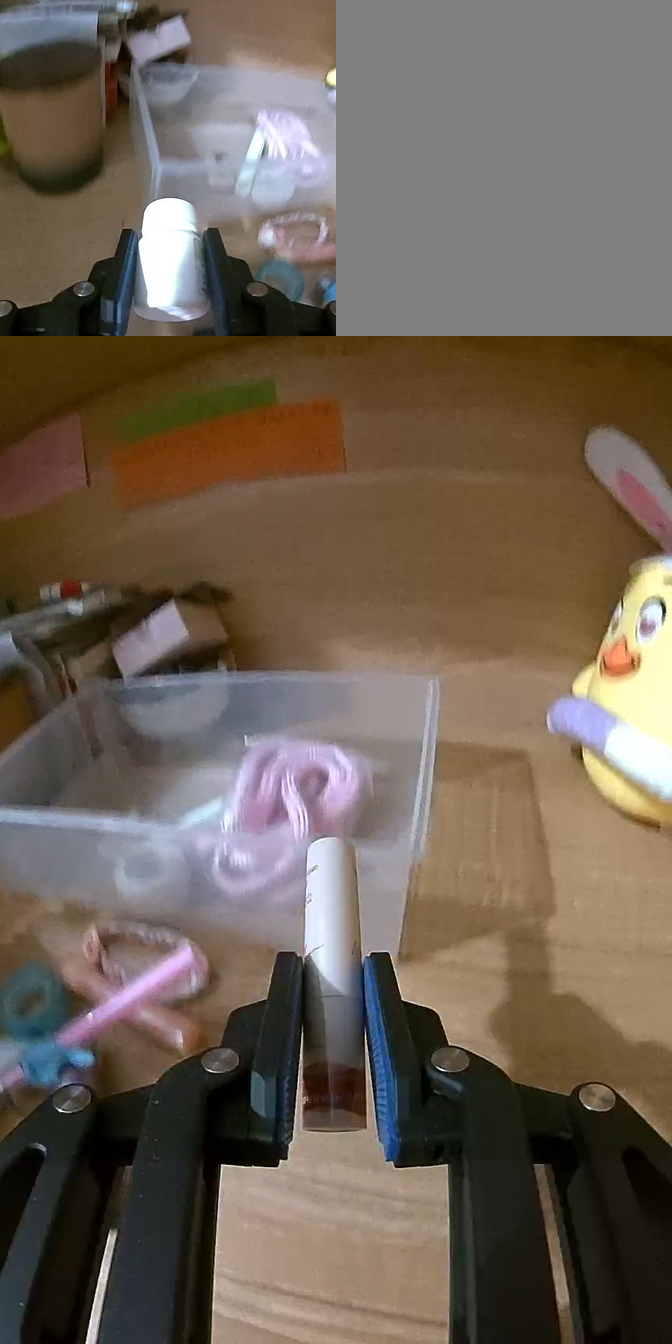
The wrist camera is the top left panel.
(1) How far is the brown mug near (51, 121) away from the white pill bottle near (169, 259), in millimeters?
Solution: 138 mm.
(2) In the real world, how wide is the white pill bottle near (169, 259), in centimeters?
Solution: 2.5 cm.
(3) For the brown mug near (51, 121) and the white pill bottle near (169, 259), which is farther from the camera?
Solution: The brown mug.
